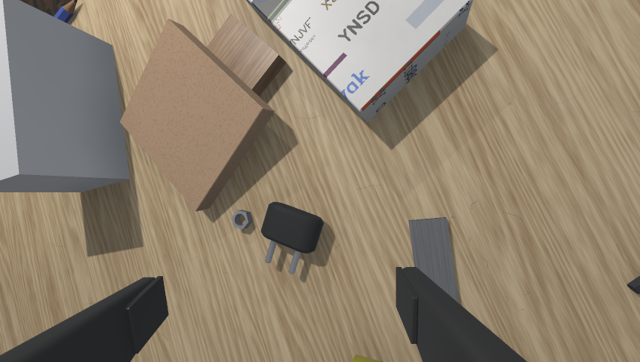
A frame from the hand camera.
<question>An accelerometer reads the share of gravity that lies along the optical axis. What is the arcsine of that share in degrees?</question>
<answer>72</answer>
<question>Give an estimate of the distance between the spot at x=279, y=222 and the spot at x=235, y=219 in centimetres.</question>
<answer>4.5</answer>
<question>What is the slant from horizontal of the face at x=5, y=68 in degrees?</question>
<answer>2</answer>
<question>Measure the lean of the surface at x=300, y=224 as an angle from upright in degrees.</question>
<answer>90</answer>
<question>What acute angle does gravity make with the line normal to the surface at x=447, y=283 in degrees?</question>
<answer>0</answer>
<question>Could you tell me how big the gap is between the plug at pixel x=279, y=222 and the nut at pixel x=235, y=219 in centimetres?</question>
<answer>1.4</answer>
